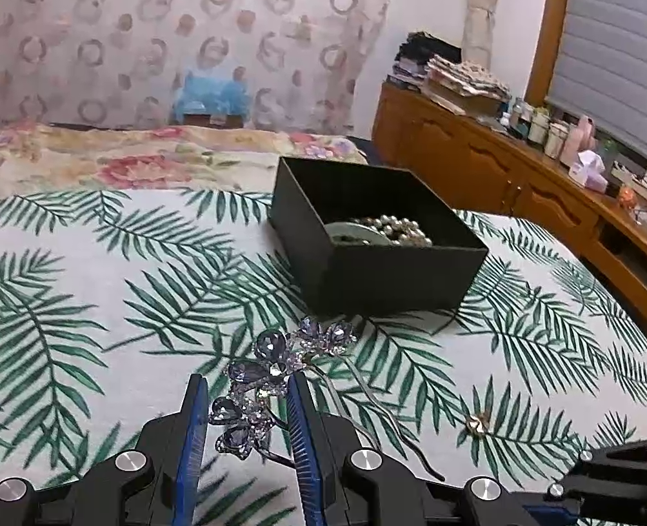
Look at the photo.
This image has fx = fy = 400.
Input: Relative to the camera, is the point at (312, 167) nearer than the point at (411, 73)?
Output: Yes.
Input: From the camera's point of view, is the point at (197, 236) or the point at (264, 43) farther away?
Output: The point at (264, 43).
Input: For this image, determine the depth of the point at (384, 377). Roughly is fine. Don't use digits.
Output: Twenty-three centimetres.
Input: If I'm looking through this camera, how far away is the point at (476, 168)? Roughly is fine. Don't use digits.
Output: One hundred sixty-two centimetres.
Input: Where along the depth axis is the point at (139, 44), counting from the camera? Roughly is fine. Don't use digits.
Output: One hundred sixty-one centimetres.
